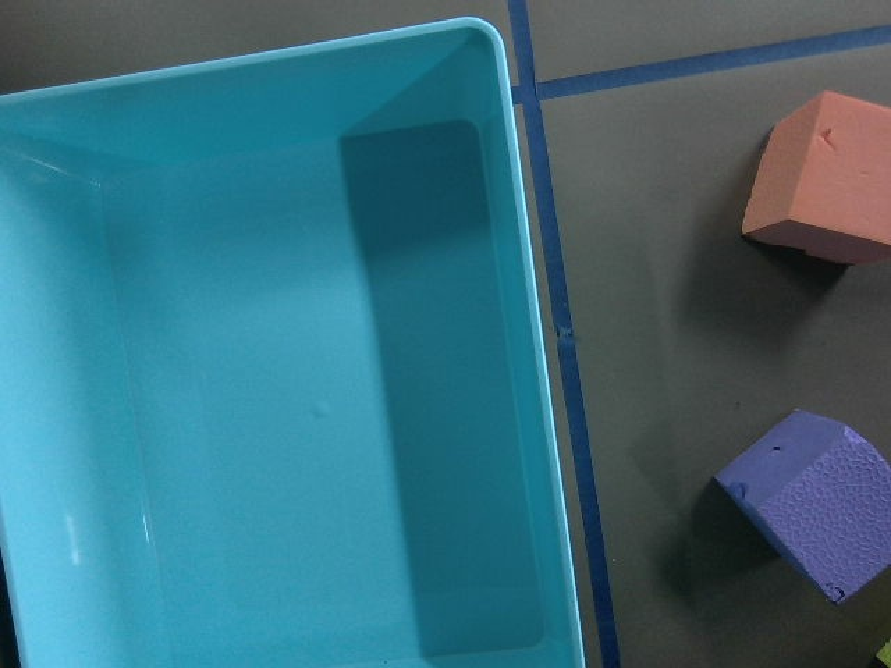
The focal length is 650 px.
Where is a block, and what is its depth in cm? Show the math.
Location: (822, 191)
Opposite edges: (812, 255), (855, 98)
Span in pixels = sqrt((855 - 812)**2 + (255 - 98)**2) = 163 px
Real span ~ 8.0 cm
Depth = focal length * real span / span in pixels = 650 * 8.0 / 163 = 31.9 cm
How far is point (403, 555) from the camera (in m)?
0.37
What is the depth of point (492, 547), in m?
0.37
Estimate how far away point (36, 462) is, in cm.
30.5
